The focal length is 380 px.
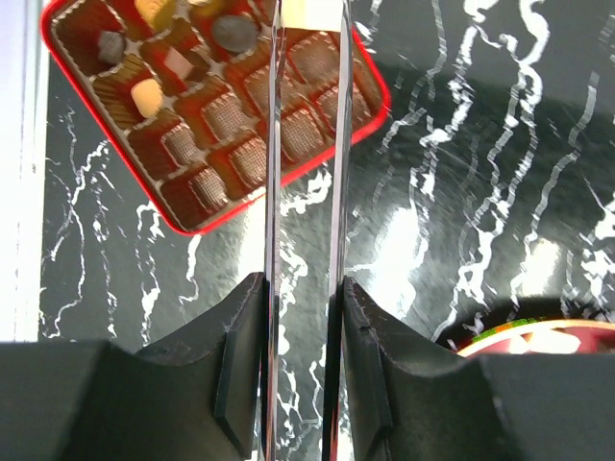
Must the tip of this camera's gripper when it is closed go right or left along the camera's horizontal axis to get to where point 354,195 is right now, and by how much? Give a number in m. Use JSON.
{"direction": "right", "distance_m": 0.040}

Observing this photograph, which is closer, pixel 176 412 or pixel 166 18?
pixel 176 412

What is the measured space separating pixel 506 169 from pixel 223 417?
30.4cm

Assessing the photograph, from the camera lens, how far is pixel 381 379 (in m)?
0.07

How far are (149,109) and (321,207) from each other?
0.16 metres

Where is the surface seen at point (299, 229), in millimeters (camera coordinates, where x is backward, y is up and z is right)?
(-328, 4, -8)

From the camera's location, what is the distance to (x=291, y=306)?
1.135 feet

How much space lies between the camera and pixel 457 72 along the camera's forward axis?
0.29 meters

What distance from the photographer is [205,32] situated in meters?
0.27

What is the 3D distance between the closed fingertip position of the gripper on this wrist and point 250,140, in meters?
0.19

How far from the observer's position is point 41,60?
314 mm

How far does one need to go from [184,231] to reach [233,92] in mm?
115

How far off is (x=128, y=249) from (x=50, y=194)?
0.09 m

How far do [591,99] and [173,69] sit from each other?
31.7 cm

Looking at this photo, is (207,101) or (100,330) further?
(100,330)

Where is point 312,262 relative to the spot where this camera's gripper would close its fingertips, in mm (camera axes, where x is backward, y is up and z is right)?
(-185, -6, 5)

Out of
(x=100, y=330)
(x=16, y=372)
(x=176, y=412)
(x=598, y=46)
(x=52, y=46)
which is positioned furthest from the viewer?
(x=100, y=330)

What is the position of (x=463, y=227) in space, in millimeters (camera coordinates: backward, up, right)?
(-317, 6, 131)

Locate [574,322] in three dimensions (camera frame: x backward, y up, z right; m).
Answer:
(-0.301, -0.072, 0.215)

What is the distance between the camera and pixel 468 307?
33.3cm

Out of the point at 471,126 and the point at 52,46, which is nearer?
the point at 52,46

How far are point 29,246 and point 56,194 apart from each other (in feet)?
0.20

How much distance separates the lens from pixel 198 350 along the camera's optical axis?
0.238ft

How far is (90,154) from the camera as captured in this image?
12.89 inches

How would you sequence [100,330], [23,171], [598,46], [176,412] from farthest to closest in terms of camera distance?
[100,330]
[23,171]
[598,46]
[176,412]

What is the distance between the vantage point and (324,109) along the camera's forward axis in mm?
298

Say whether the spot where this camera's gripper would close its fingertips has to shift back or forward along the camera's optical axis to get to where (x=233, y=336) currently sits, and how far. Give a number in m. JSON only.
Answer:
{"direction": "back", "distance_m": 0.066}
